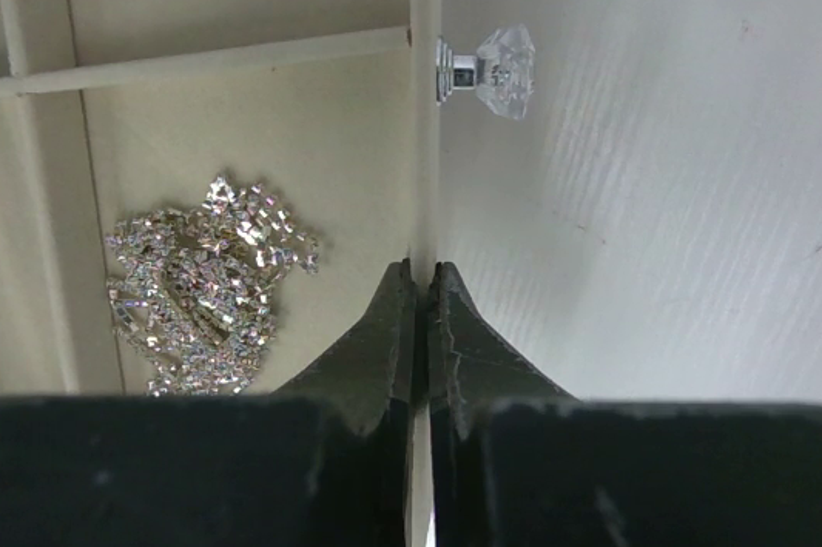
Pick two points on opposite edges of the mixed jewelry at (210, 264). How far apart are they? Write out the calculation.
Real span ≈ 4.4 cm
Edge pixels: (184, 207), (258, 369)
Span in pixels = √((258 - 184)² + (369 - 207)²) = 178 px
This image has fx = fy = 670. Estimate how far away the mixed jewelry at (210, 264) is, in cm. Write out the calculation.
Depth = focal length · real span / span in pixels = 670 · 4.4 / 178 = 16.6 cm
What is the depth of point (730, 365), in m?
0.229
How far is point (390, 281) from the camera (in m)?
0.129
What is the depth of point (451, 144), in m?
0.218
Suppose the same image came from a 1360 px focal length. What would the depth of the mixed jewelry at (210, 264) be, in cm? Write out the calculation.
Depth = focal length · real span / span in pixels = 1360 · 4.4 / 178 = 33.6 cm
